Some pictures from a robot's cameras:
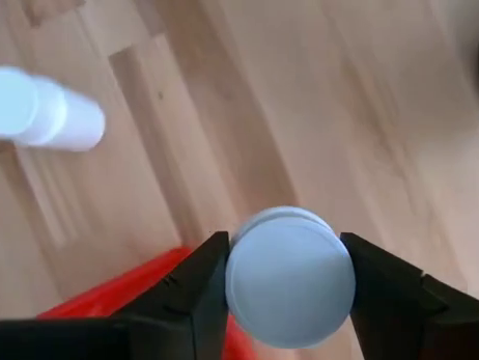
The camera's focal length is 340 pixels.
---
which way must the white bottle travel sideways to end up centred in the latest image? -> Right.
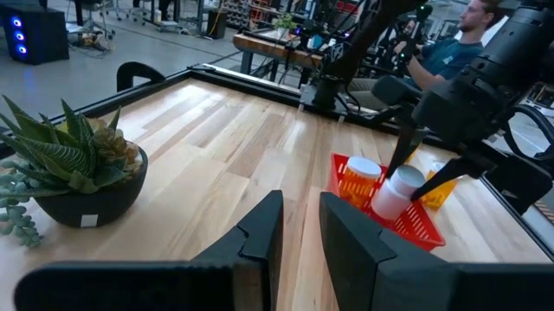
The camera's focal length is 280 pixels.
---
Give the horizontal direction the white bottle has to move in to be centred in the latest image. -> Left.
